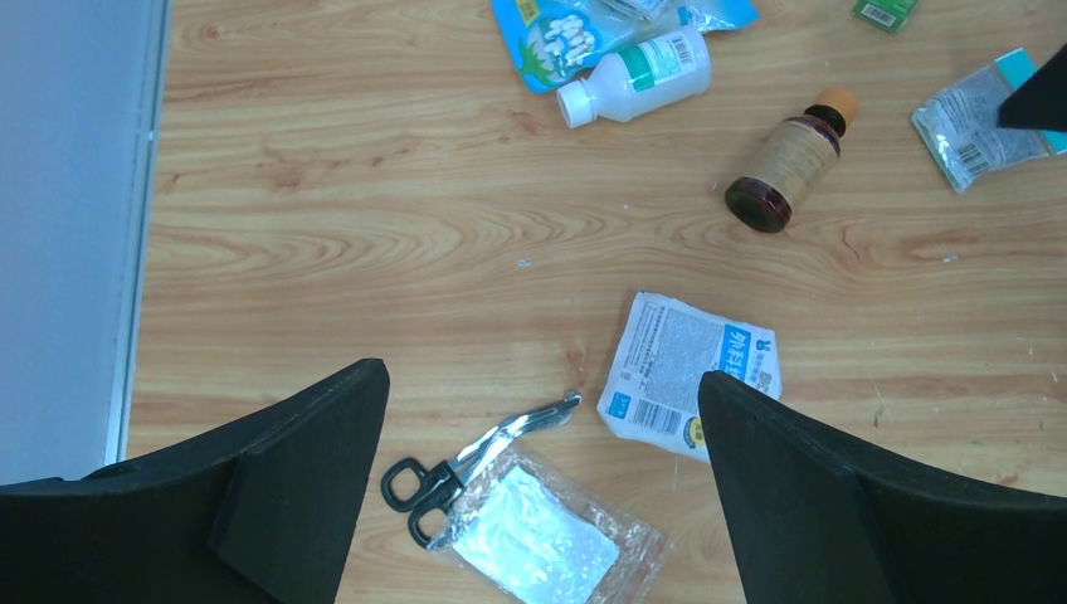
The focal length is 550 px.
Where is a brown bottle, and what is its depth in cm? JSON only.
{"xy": [798, 156], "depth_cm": 33.9}
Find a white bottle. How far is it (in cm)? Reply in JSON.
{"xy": [653, 74], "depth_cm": 35.5}
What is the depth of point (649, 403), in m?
0.344
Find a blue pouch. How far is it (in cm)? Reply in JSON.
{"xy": [561, 34], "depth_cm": 39.0}
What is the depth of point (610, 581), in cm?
34.6
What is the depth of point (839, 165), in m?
0.381
